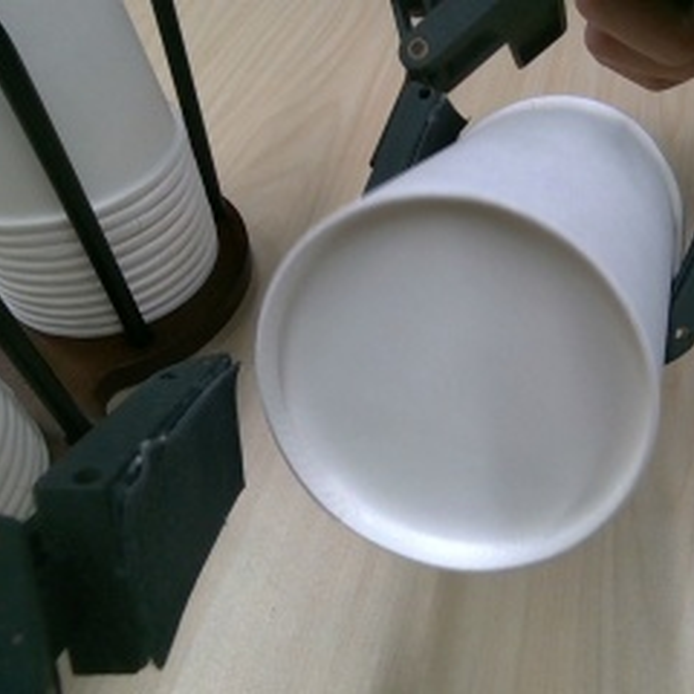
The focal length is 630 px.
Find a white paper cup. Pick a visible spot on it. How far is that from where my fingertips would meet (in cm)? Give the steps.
Where the fingertips would meet: pixel (471, 383), depth ≈ 11.2 cm
White paper cup: pixel (467, 307), depth ≈ 7.9 cm
Ahead = object depth - fingertip depth = 7.9 - 11.2 = -3.3 cm
Right of the fingertips ≈ -0.4 cm
Down from the fingertips ≈ -1.1 cm
Total distance = √(ahead² + right² + down²) = √((-3.3)² + (-0.4)² + (-1.1)²) = 3.5 cm
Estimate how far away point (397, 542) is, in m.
0.09
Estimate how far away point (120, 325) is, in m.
0.21
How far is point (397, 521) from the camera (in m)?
0.09
